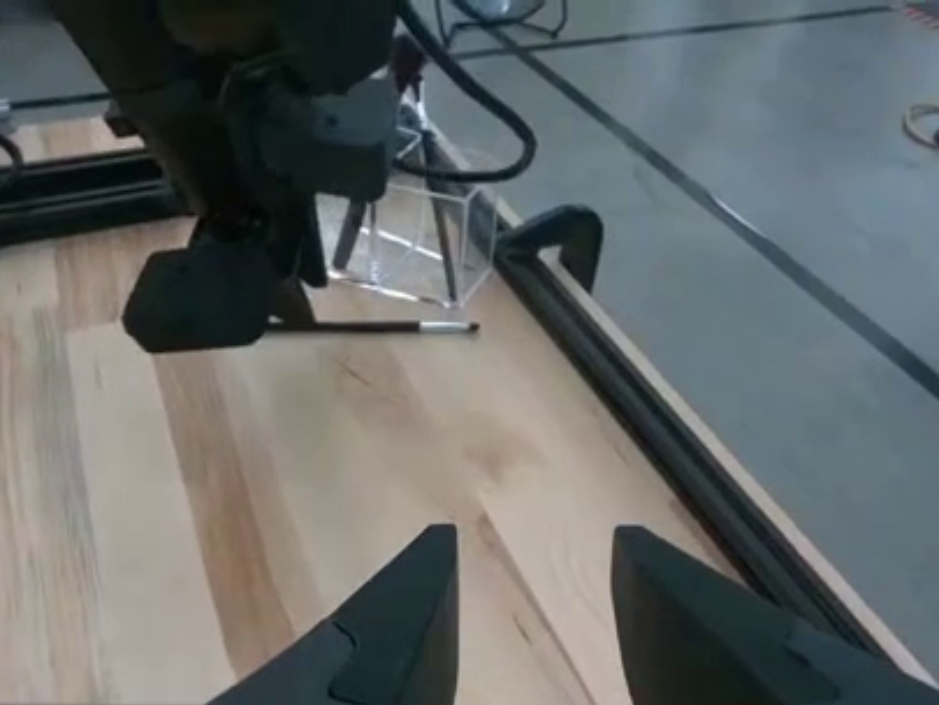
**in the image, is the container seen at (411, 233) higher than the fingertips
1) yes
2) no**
1

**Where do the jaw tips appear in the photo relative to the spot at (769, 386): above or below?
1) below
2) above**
1

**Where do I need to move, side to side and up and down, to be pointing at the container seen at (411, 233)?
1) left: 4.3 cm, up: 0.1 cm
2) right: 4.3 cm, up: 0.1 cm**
1

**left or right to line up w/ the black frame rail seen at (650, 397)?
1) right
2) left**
1

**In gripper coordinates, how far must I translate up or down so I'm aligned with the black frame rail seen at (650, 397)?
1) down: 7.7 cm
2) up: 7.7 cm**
1

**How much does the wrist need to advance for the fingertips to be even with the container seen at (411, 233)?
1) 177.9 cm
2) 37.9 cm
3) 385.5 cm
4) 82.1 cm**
2

